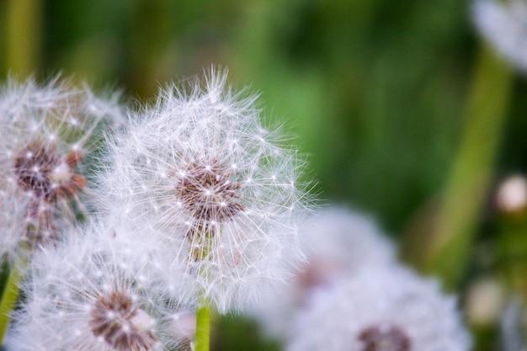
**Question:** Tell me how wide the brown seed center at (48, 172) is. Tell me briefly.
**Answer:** 13 mm or so.

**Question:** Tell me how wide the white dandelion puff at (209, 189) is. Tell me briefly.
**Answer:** 36 mm or so.

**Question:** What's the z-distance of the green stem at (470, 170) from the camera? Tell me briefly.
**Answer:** Somewhere near 304 mm.

